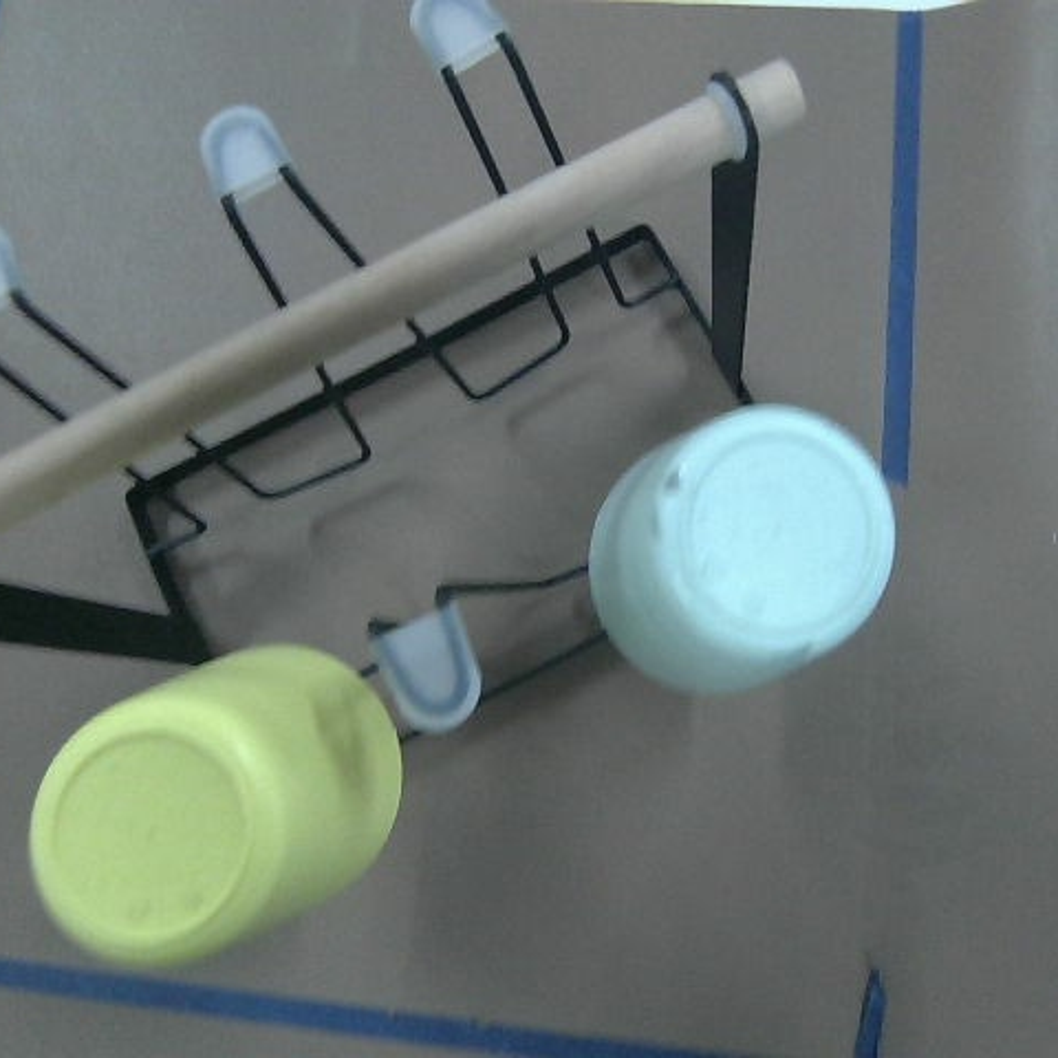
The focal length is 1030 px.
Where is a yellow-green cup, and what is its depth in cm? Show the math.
Pixel: (219, 803)
Opposite edges: (38, 885), (391, 725)
Size in the image = sqrt((391 - 38)^2 + (885 - 725)^2) = 388 px
Physical size ≈ 9.2 cm
Distance from the camera = focal length * physical size / size in the image = 1030 * 9.2 / 388 = 24.4 cm
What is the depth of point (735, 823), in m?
0.37
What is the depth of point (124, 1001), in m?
0.38
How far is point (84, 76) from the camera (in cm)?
44.7
